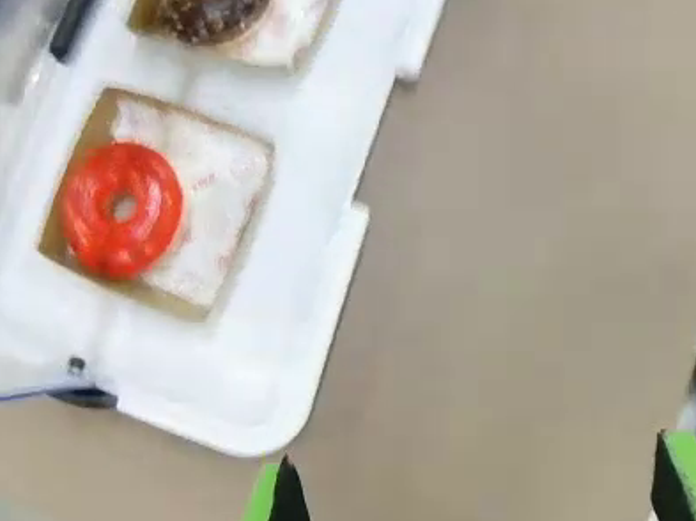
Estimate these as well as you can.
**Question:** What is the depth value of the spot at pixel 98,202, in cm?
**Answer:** 41.8cm.

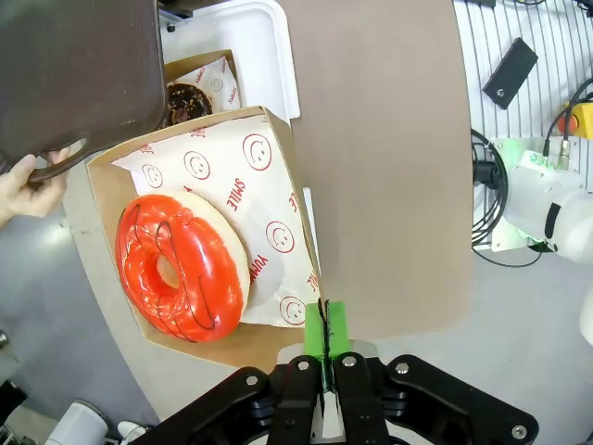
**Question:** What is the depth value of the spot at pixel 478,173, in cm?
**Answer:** 56.3cm.

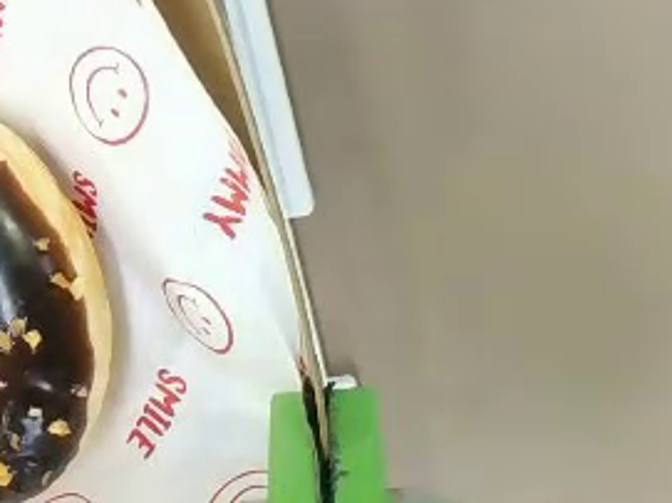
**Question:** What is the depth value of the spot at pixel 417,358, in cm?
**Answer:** 51.7cm.

